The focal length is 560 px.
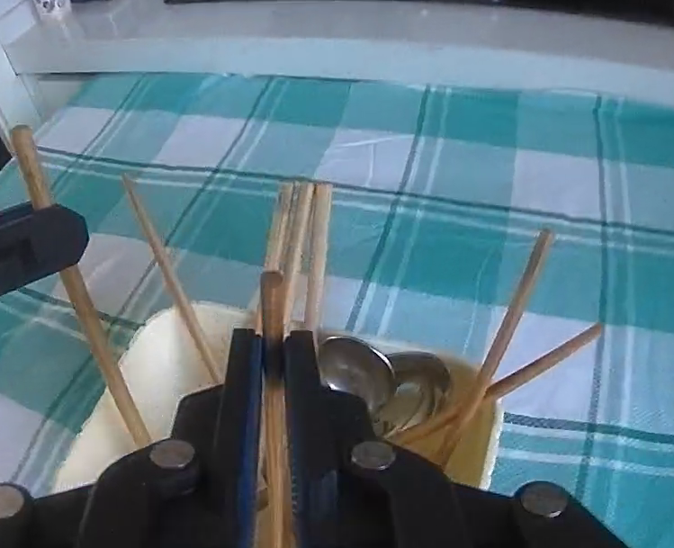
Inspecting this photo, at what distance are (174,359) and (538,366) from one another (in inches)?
6.33

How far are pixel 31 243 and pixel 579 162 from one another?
0.445 m

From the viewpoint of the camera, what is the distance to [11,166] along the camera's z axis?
0.560m

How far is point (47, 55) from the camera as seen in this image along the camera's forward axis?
660 millimetres

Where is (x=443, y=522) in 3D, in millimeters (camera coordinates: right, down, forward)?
(15, 35, 71)

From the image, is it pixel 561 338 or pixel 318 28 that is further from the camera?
pixel 318 28

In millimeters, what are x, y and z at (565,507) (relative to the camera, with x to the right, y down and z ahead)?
(35, 36, 73)

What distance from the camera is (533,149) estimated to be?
1.538 ft

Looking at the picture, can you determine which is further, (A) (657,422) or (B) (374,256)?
(B) (374,256)

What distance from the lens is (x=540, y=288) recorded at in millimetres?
380

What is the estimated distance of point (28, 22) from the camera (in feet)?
2.266

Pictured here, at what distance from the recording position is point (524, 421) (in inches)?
12.71

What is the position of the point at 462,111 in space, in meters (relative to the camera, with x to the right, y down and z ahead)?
(0.123, -0.153, 0.508)

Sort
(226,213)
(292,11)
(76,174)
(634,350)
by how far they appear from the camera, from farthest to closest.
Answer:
(292,11), (76,174), (226,213), (634,350)

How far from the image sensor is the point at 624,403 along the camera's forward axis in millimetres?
317

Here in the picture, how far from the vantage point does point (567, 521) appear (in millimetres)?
71

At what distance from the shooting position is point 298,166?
0.491 metres

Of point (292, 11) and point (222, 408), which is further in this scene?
point (292, 11)

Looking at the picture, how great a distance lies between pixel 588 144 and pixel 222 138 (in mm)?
355

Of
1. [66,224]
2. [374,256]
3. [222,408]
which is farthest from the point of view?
[374,256]

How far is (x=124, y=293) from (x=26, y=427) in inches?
5.33

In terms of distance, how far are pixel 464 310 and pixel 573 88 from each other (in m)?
0.271

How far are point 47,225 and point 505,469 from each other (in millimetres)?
277
